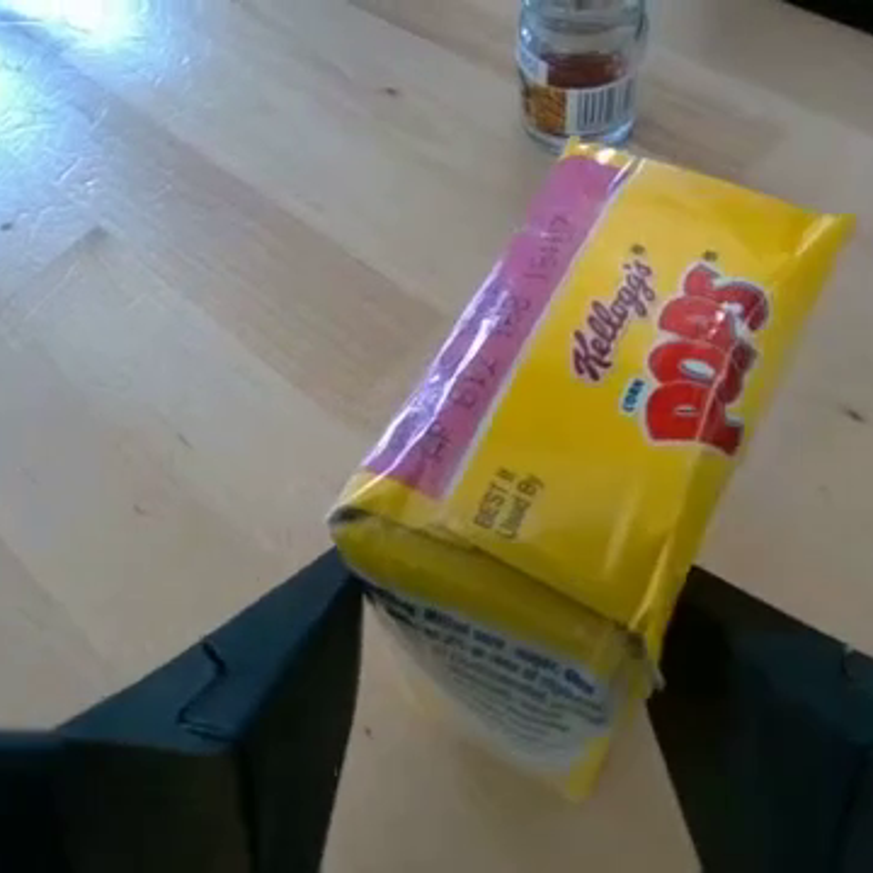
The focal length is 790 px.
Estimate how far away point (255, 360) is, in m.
0.253
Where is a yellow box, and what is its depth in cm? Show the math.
Position in the image: (525, 508)
Opposite edges: (423, 382), (714, 508)
Apparent span = √((714 − 423)² + (508 − 382)²) = 317 px
Actual span ≈ 3.5 cm
Distance = focal length × actual span ÷ apparent span = 790 × 3.5 ÷ 317 = 8.7 cm
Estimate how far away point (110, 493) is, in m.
0.238
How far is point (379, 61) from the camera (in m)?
0.310
